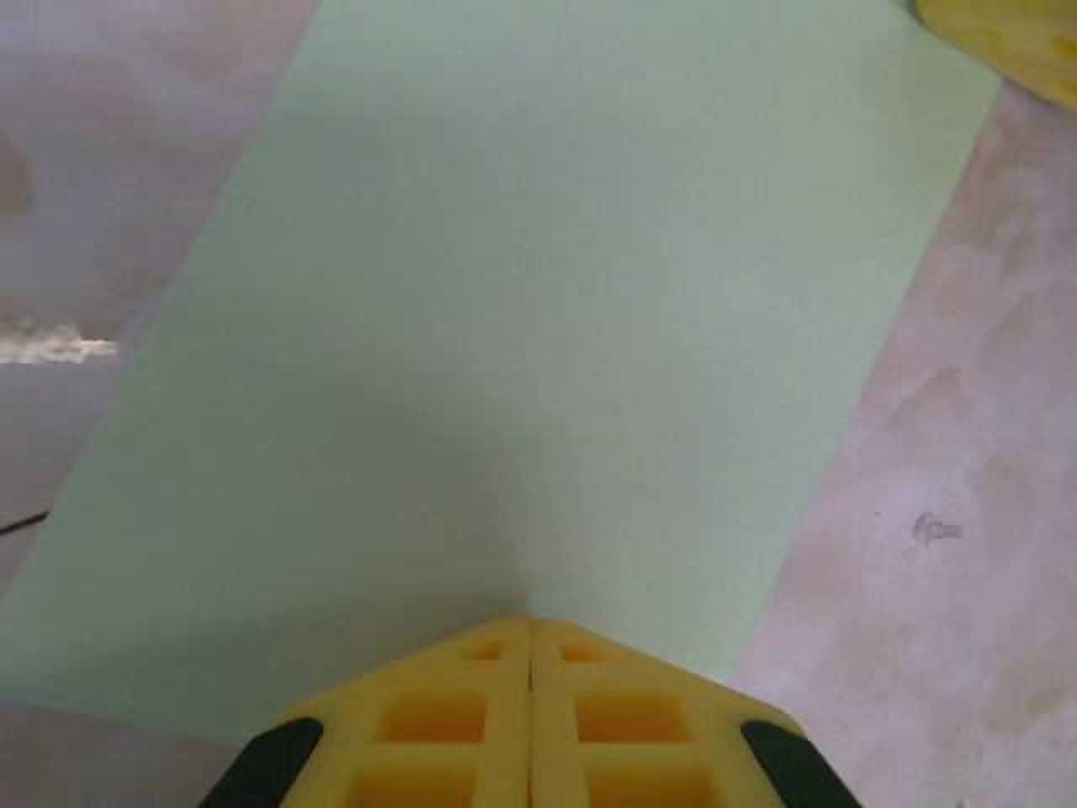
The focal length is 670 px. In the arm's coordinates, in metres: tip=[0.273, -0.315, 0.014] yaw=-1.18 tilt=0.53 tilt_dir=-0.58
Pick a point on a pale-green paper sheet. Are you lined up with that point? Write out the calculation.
Pale-green paper sheet: pixel (532, 302)
Where the gripper would land: (528, 646)
Offset right in the picture ≈ 0.000 m
Offset up in the picture ≈ 0.049 m
Picture right, in the arm's axes = (cos(yaw), sin(yaw)) = (cos(-1.18), sin(-1.18)) = (0.381, -0.925)
Picture up, in the arm's axes = (-sin(yaw), cos(yaw)) = (0.925, 0.381)
Move = offset right × picture right + offset up × picture up = 0.000 × (0.381, -0.925) + 0.049 × (0.925, 0.381) = (0.045, 0.019) m
New position = tip + move = (0.273, -0.315) + (0.045, 0.019) = (0.318, -0.296) m
Length of the move = √(0.045² + 0.019²) = 0.049 m
Lined up (within 0.02 m)? 0.049 ≥ 0.02, so no
